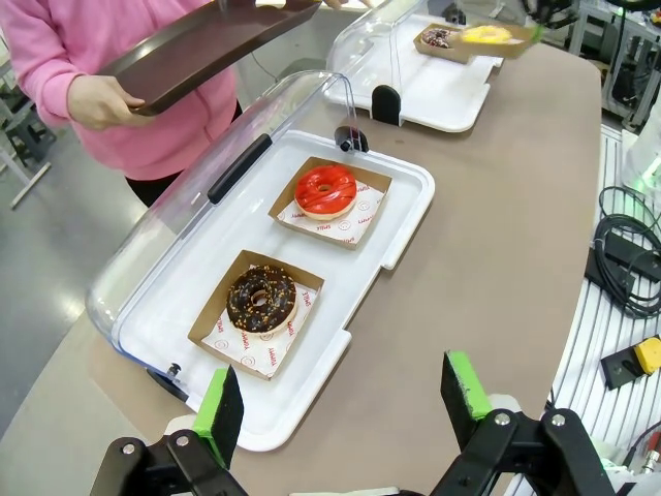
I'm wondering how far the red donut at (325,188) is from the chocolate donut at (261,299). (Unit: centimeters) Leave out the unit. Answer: 19.1
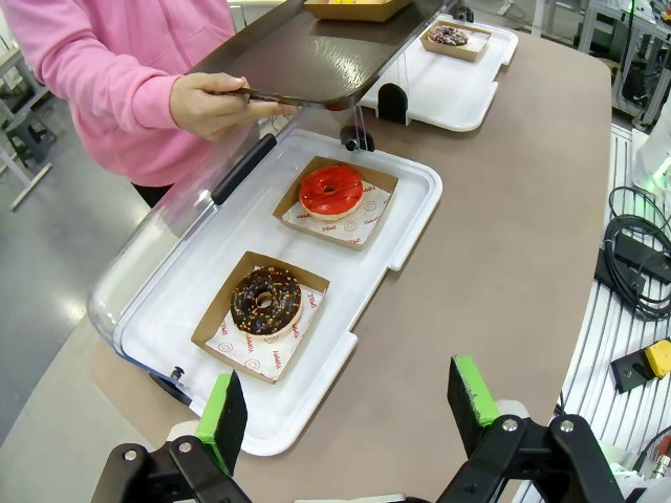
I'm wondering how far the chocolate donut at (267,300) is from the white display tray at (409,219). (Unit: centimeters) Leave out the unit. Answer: 22.2
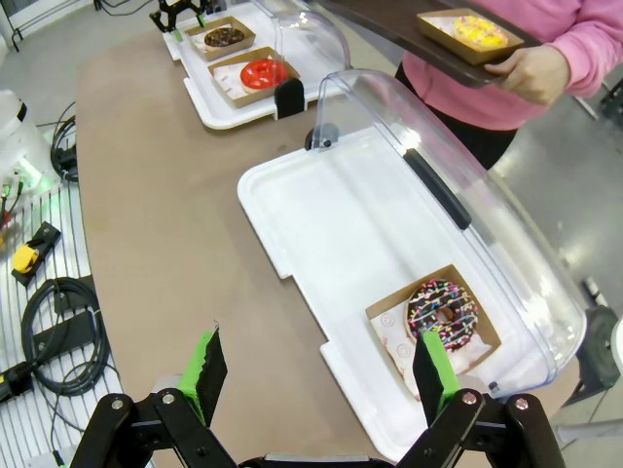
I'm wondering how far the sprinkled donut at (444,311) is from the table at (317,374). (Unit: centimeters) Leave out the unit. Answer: 17.4
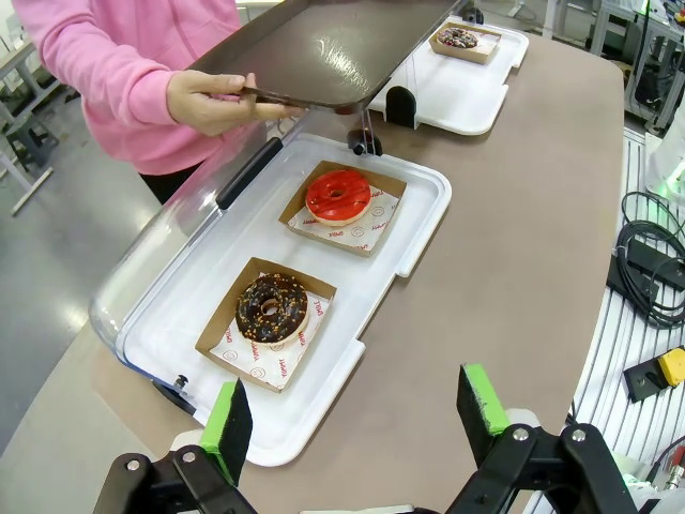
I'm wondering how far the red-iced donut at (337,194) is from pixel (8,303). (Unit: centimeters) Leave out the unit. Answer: 244.3
